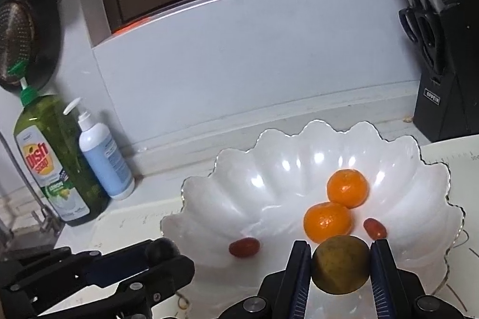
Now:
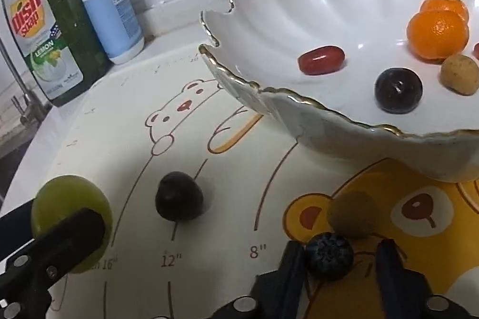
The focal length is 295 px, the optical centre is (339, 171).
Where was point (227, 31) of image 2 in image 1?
[180, 232]
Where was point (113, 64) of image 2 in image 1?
[112, 199]
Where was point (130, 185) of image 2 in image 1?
out of view
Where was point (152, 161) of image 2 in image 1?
hidden
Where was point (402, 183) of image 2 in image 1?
out of view
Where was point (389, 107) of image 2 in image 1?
hidden
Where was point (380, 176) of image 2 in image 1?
out of view
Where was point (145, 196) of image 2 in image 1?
out of view
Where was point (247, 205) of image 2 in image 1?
out of view
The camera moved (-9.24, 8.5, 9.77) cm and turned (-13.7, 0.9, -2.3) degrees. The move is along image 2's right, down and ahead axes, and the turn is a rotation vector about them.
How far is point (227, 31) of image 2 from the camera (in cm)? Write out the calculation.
Same point in image 1: (180, 232)
Lens distortion: too large to triangulate
Depth by eye ≈ 16.9 cm
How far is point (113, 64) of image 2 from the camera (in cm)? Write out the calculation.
Same point in image 1: (112, 199)
Lens distortion: too large to triangulate
Depth by eye ≈ 30.1 cm
